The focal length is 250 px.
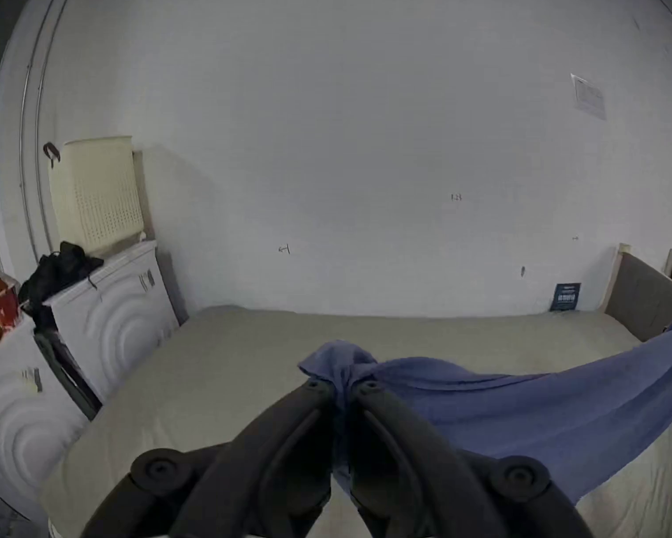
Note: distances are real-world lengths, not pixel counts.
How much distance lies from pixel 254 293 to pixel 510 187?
1124 mm

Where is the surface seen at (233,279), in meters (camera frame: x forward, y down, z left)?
(1.056, 0.047, 0.458)

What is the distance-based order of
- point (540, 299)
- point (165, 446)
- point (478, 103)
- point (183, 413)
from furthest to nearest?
1. point (540, 299)
2. point (478, 103)
3. point (183, 413)
4. point (165, 446)

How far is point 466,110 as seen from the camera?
66.1 cm

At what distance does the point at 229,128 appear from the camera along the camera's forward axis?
79.9 cm

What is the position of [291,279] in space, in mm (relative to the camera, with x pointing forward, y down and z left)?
(1006, 41, 182)

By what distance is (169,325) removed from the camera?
100.0cm

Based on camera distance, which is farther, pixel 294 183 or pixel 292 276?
pixel 292 276

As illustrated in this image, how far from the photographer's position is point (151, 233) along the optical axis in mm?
1033

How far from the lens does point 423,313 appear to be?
0.975 meters

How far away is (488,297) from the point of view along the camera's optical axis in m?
0.908

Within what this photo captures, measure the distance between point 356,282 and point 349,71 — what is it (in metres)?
0.775

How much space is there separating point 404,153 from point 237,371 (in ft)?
2.910

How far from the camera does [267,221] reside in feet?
3.039

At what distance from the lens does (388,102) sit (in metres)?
0.698

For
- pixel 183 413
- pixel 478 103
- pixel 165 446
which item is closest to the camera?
pixel 165 446

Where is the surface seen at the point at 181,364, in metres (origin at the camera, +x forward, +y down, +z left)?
(0.714, 0.327, 0.532)

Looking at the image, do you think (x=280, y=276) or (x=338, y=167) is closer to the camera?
(x=338, y=167)

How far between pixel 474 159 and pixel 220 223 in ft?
3.299

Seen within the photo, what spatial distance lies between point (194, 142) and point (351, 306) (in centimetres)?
94.6

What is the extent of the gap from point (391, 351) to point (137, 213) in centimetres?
120.9

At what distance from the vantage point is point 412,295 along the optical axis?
3.125ft
